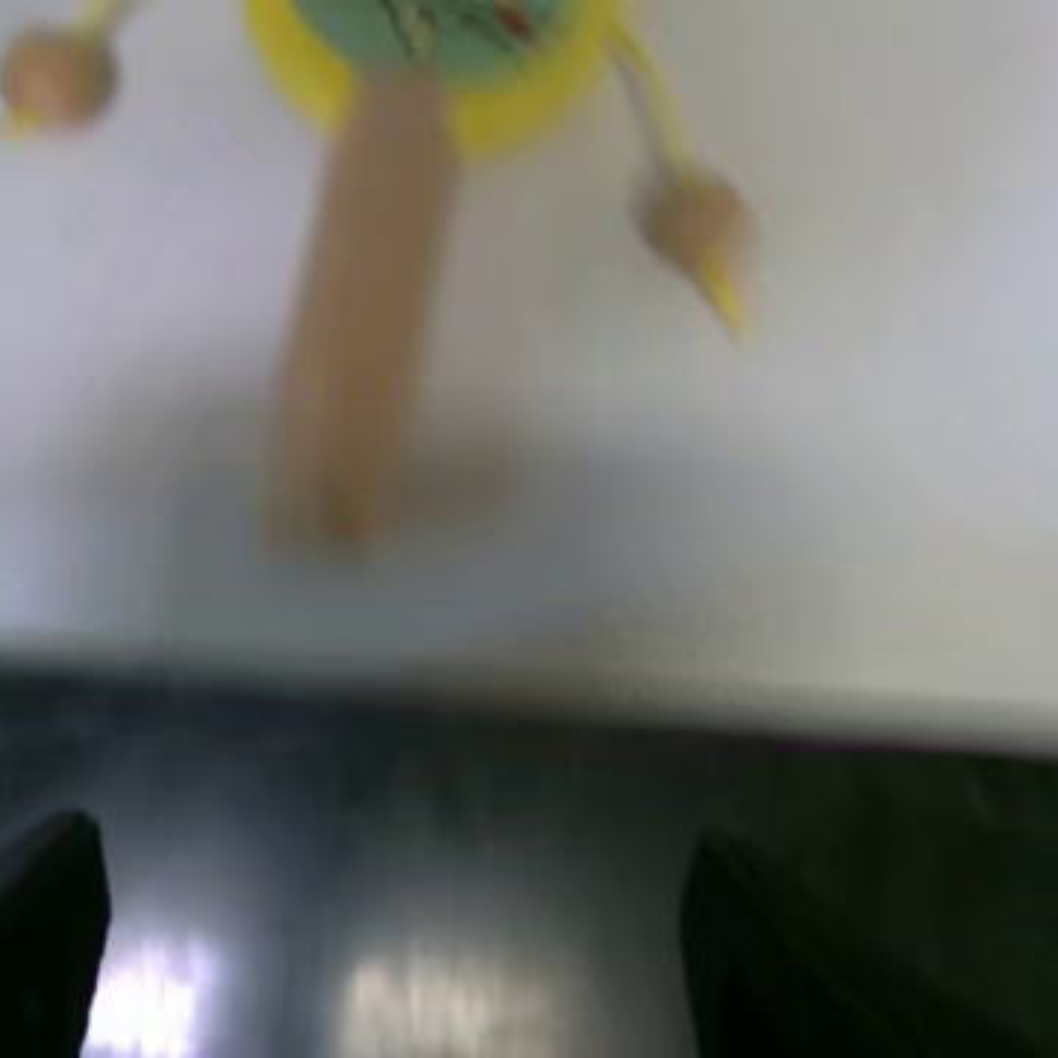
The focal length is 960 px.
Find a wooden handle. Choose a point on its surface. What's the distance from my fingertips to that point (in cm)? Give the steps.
Where the fingertips would meet: at (404, 824), depth ~ 9.8 cm
Wooden handle: at (351, 368), depth ~ 13.8 cm
Ahead = object depth - fingertip depth = 13.8 - 9.8 = 4.0 cm
Right of the fingertips ~ -0.8 cm
Down from the fingertips ~ -5.3 cm
Total distance = sqrt(ahead**2 + right**2 + down**2) = sqrt(4.0**2 + (-0.8)**2 + (-5.3)**2) = 6.7 cm
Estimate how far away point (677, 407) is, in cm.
14.1
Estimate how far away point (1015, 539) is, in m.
0.143
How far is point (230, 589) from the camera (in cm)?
13.9
